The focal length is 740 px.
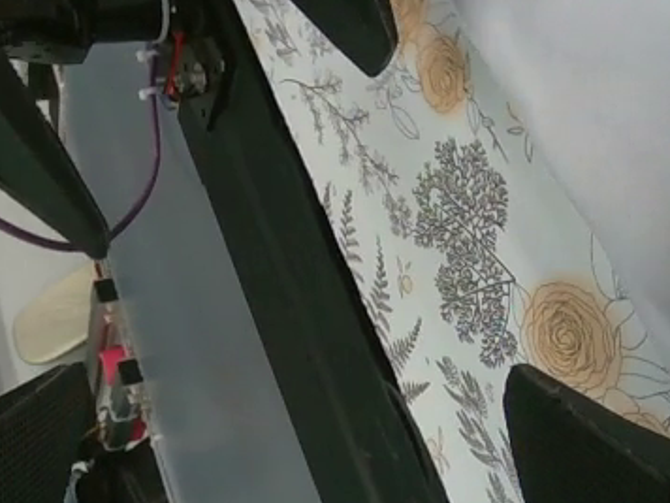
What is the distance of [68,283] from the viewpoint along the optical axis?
236.0cm

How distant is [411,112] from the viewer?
295mm

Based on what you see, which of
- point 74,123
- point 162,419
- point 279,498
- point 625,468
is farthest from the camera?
point 74,123

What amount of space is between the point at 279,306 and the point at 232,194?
85 mm

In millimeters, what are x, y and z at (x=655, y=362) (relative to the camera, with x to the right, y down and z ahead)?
(91, 32, 213)

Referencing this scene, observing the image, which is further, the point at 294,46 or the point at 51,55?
the point at 51,55

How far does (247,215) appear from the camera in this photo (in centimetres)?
46.8

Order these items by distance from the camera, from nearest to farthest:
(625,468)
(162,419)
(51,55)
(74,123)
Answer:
1. (625,468)
2. (51,55)
3. (162,419)
4. (74,123)

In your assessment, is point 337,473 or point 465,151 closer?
point 465,151

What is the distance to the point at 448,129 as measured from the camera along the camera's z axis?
10.91 inches

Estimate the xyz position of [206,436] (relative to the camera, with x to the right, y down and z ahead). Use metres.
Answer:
(-0.115, 0.165, 0.651)

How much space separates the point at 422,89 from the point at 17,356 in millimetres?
2281

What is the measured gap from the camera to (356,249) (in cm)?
35.2

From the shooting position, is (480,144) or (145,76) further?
(145,76)

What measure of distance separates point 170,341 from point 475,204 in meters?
0.489

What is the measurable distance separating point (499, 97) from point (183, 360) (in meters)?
0.486

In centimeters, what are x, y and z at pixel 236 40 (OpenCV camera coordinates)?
(-5.9, -12.5, 44.2)

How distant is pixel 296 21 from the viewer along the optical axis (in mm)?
366

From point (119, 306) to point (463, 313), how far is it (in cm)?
67.5

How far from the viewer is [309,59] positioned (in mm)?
361

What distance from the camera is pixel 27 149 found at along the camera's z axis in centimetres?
13.0

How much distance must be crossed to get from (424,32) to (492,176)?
0.204 feet

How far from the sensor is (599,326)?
229 mm
